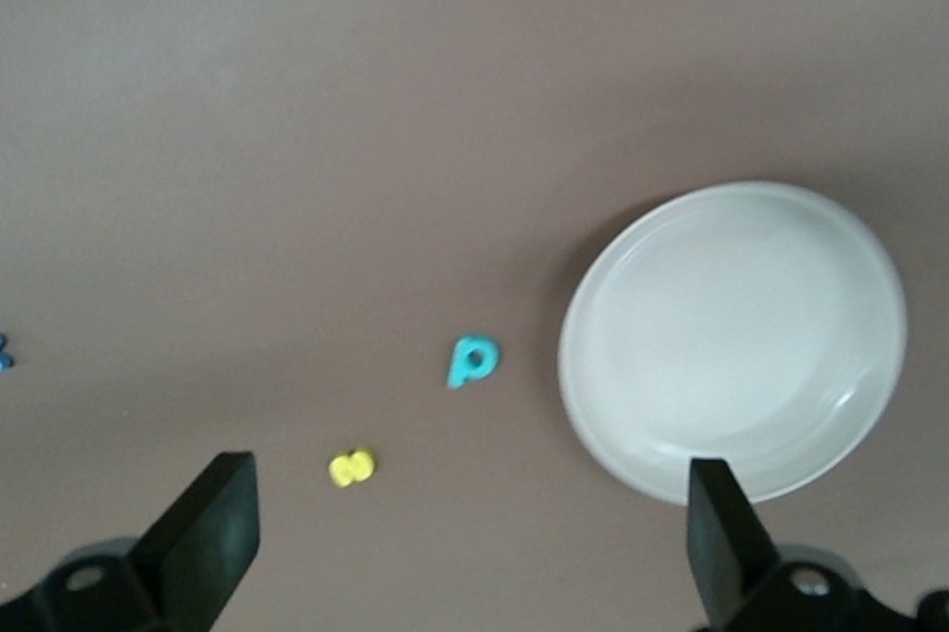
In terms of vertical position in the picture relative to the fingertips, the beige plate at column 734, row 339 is further up.
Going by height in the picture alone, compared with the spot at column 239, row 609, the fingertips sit higher.
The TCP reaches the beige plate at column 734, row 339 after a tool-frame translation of 5.4in to the right, 2.0in down and 10.5in forward.
